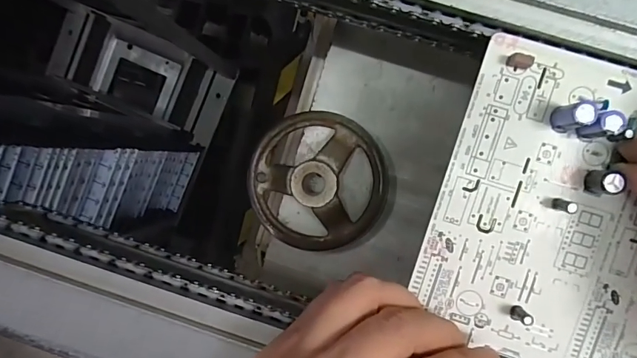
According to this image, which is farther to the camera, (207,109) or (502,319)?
(207,109)

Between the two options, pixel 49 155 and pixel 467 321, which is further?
pixel 49 155

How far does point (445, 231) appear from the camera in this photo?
0.636 ft

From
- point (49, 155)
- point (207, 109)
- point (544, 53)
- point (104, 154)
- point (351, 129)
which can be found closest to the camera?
point (544, 53)

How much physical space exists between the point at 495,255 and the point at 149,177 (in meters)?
0.548

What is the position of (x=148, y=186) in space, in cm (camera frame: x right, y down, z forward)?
(-25.7, 1.2, 63.6)

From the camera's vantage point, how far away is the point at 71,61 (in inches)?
29.72

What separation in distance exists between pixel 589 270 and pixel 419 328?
0.088 meters

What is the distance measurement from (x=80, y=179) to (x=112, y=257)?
30.0 cm

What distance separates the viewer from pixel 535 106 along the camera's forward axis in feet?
0.614

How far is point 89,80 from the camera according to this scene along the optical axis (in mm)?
768

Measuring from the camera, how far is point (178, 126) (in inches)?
30.12

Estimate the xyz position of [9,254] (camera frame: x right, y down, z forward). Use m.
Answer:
(-0.143, 0.035, 0.195)

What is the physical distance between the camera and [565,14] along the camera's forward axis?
176 millimetres

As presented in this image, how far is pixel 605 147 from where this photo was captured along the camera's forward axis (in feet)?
0.608

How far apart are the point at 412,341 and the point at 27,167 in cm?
38.1

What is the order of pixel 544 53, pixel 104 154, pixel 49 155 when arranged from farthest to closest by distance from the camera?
pixel 104 154 > pixel 49 155 > pixel 544 53

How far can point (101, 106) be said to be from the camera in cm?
70.2

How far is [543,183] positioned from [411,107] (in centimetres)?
12.3

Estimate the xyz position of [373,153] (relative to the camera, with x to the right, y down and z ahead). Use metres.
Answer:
(0.038, -0.017, 0.287)

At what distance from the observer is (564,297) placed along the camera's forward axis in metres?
0.191

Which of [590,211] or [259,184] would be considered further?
[259,184]

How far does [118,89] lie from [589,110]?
88.7cm
